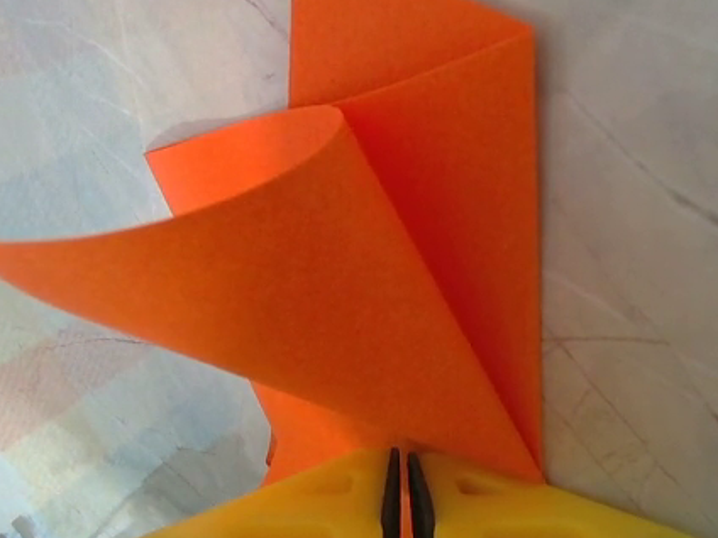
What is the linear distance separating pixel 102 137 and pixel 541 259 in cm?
7.5

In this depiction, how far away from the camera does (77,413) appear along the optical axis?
19.4cm

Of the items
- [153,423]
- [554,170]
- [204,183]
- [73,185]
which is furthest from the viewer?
[153,423]

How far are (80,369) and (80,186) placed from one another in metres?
0.07

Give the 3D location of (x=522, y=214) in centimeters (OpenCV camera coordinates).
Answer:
(1.5, -0.5, 6.1)

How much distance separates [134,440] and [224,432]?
49 millimetres

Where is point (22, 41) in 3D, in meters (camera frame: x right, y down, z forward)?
(-0.054, -0.037, 0.108)

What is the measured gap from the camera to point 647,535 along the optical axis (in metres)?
0.07

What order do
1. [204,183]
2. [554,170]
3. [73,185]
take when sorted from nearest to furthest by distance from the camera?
[554,170], [204,183], [73,185]

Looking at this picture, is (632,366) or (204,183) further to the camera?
(204,183)

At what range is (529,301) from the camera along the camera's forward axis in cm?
6.5

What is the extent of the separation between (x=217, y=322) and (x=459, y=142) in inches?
1.35

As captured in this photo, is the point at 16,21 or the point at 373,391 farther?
the point at 16,21

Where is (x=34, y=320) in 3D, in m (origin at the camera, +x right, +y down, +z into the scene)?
(-0.083, 0.013, 0.176)

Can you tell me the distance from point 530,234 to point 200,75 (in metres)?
0.05

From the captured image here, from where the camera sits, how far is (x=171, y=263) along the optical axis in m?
0.07

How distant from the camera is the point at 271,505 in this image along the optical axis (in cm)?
7.5

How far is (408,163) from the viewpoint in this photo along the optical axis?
0.07 m

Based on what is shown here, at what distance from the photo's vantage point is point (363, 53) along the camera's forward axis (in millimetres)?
63

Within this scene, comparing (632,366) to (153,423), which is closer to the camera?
(632,366)

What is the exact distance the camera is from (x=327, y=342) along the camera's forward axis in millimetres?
74

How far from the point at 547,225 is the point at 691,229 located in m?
0.01

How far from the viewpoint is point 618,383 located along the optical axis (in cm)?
6.4
